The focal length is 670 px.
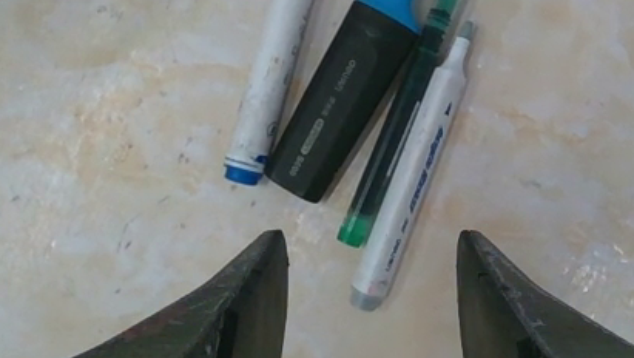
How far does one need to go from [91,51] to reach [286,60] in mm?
87

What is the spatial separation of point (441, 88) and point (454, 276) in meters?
0.070

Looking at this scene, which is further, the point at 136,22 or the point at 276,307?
the point at 136,22

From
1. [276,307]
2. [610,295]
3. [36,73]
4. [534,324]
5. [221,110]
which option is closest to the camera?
[534,324]

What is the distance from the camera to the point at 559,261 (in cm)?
23.6

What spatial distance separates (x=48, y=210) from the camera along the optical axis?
28.6 centimetres

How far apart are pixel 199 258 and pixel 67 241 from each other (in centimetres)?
5.7

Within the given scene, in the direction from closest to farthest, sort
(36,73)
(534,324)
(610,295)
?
(534,324)
(610,295)
(36,73)

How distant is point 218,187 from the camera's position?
0.268m

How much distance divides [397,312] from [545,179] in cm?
7.4

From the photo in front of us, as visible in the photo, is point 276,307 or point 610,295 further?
point 610,295

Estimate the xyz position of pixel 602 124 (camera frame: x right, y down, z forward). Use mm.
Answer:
(104, -20, 233)

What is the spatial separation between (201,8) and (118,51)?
0.128ft

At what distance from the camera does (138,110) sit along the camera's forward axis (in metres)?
0.277

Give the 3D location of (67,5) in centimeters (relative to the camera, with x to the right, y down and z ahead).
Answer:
(-10.3, -7.2, 28.6)

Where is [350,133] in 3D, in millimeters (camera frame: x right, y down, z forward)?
(13, -17, 245)

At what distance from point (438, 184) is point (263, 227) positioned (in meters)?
0.070

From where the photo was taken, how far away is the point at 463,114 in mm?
246

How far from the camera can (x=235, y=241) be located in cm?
26.6

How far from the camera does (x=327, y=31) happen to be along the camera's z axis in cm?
25.9

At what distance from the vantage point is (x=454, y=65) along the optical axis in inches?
9.42

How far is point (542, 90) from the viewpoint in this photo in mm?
239

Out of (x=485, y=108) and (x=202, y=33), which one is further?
(x=202, y=33)
